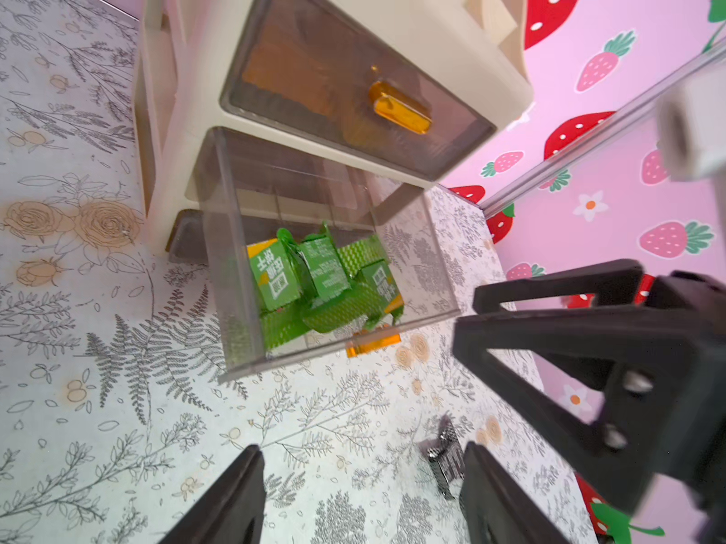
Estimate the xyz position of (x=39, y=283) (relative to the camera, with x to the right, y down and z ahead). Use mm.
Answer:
(-220, 7, 211)

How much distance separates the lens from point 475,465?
77mm

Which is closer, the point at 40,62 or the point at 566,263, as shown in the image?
the point at 40,62

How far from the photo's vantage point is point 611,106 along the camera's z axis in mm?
621

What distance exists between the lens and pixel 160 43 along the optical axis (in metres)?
0.230

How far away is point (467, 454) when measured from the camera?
82 millimetres

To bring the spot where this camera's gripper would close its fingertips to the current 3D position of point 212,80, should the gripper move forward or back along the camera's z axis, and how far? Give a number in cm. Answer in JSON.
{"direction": "forward", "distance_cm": 4.7}

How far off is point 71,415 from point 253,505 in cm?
18.9

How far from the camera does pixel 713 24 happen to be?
507 millimetres

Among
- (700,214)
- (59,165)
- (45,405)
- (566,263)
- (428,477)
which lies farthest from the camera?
(566,263)

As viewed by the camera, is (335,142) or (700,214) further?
(700,214)

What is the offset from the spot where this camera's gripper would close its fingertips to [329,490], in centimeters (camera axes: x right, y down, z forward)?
(-3.2, 12.9, 17.4)

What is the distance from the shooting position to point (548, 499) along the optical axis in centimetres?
47.9

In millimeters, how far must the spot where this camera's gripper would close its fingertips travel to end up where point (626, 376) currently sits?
85

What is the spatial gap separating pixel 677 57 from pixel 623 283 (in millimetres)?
698

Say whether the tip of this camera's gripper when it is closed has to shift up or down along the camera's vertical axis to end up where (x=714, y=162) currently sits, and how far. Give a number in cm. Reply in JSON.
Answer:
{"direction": "up", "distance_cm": 8.6}

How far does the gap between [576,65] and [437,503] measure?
67.6 centimetres

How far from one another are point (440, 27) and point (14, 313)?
29.8 centimetres

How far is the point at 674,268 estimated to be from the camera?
55.7 centimetres

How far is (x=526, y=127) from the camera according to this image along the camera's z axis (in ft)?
2.061

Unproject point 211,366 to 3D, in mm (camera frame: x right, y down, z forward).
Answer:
(-126, 74, 255)

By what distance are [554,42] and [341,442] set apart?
2.054 feet

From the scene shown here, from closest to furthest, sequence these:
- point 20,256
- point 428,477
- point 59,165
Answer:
point 20,256 → point 59,165 → point 428,477

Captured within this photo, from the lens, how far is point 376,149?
213 millimetres

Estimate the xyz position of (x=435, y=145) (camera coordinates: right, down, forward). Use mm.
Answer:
(53, -86, 225)

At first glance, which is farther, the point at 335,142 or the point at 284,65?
the point at 335,142

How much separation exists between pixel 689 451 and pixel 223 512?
0.129m
